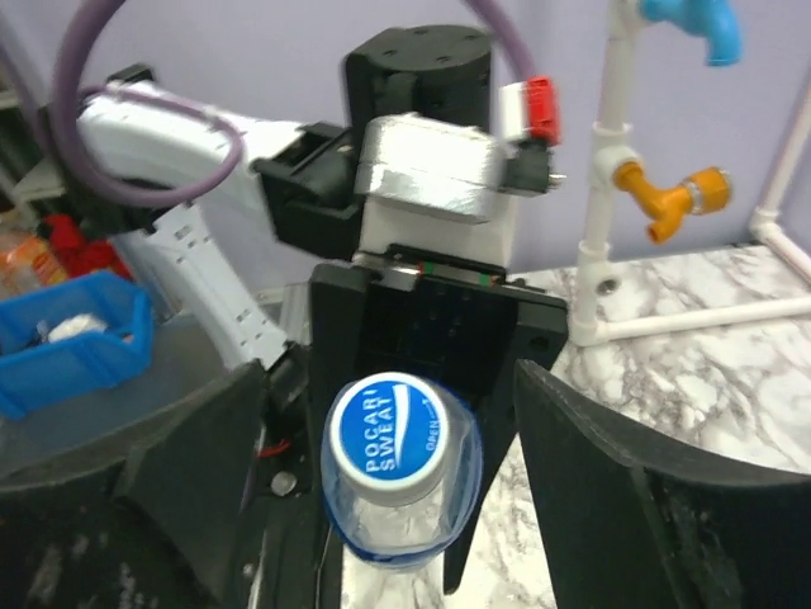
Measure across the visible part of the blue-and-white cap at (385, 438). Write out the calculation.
Actual span ≈ 2.9 cm
Edges: (330, 438), (447, 438)
Apparent span = 447 - 330 = 117 px
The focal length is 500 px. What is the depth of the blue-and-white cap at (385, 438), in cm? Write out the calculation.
Distance from the camera = focal length × actual span / apparent span = 500 × 2.9 / 117 = 12.4 cm
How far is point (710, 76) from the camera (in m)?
0.66
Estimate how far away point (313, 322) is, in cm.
19.0
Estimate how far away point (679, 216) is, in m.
0.42
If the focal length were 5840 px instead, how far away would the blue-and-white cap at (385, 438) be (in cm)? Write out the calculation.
Distance from the camera = focal length × actual span / apparent span = 5840 × 2.9 / 117 = 144.8 cm
